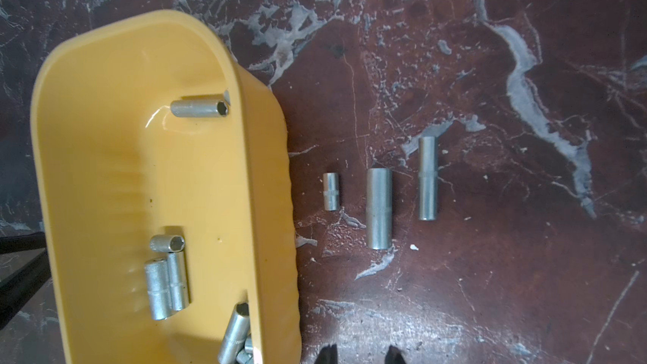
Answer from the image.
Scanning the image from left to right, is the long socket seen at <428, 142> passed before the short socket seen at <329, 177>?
no

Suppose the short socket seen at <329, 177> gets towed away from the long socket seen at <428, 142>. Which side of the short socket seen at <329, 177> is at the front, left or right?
left

